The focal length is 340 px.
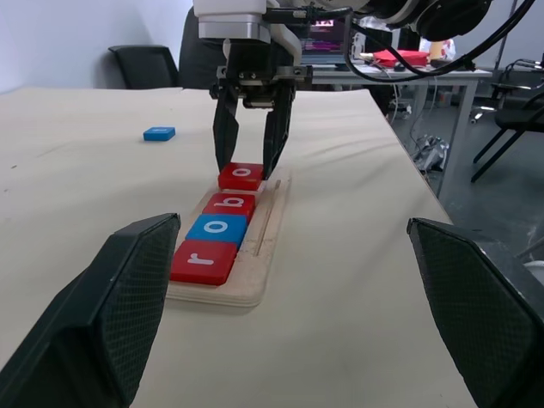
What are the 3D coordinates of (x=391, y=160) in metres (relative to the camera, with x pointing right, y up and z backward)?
(0.122, 0.045, -0.344)

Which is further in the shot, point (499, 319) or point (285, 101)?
point (285, 101)

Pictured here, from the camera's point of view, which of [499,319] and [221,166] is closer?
[499,319]

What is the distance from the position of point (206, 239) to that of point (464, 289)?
0.452ft

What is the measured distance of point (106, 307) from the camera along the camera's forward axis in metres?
0.058

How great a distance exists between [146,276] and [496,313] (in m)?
0.072

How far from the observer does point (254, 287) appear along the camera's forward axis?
0.162 metres

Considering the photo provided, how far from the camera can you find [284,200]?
9.75 inches

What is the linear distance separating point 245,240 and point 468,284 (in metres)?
0.134

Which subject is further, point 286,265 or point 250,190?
point 250,190

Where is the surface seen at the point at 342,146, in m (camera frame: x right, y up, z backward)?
(0.079, 0.064, -0.379)

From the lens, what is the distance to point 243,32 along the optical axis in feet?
0.686

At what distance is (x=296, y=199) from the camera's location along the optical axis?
25.4 cm

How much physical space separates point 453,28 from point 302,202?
0.645ft

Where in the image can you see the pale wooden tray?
[254,265]

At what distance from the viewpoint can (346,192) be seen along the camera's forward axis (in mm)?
270

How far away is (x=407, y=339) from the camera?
0.433ft

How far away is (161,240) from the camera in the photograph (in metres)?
0.085
